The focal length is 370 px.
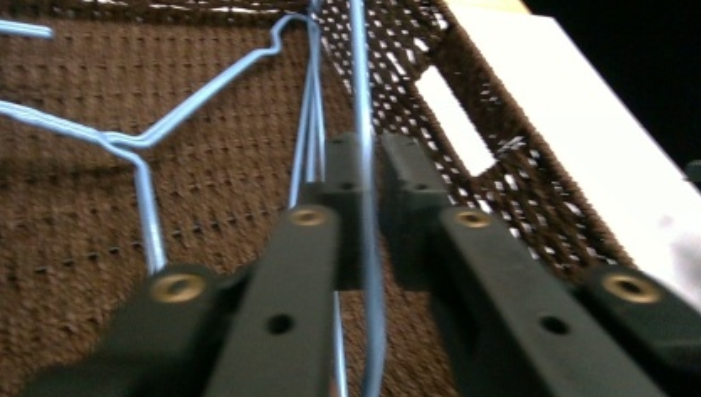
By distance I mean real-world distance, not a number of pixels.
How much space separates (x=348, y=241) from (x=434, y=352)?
0.174 m

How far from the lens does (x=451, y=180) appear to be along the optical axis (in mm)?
241

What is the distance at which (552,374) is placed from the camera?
4.5cm

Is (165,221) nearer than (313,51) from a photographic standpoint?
Yes

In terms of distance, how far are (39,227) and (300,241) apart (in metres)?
0.174

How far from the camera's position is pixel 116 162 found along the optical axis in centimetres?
20.4

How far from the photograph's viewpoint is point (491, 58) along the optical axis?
1.577ft

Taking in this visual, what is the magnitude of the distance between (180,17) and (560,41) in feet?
1.994

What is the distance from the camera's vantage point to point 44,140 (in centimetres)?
19.3

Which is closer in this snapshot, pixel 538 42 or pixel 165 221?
pixel 165 221

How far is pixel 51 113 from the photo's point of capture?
202 millimetres

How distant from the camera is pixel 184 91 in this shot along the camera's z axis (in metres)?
0.246

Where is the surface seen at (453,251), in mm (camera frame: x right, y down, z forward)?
(20, 10, 71)

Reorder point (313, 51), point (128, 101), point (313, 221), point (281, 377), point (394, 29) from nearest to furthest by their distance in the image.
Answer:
point (281, 377) < point (313, 221) < point (128, 101) < point (394, 29) < point (313, 51)

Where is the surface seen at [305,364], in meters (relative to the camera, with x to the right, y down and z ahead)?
(-0.006, 0.021, 0.047)

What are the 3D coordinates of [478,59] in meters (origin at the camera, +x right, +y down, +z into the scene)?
(0.074, -0.080, 0.209)

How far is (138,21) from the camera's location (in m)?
0.259

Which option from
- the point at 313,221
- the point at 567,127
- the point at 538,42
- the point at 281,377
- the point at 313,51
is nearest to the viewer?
the point at 281,377

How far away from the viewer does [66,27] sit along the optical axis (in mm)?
231

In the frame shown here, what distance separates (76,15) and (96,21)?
0.011m

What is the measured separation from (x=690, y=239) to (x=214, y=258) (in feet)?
1.863

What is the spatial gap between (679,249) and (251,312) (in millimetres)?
569

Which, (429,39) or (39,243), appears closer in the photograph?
(39,243)
